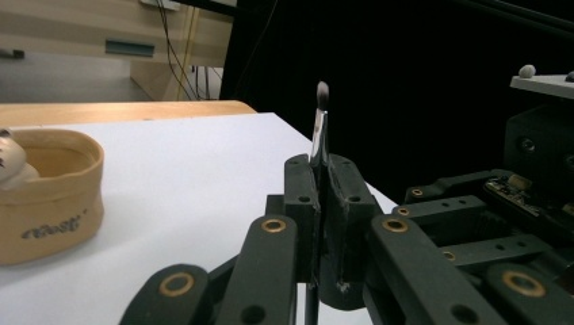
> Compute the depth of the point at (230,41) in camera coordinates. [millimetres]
1430
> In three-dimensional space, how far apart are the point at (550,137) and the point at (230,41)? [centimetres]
148.3
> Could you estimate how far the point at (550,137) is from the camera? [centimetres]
12.2
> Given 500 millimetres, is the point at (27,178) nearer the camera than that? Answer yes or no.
Yes.
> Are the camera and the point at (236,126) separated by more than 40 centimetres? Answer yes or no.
Yes.
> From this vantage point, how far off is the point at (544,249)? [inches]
4.4
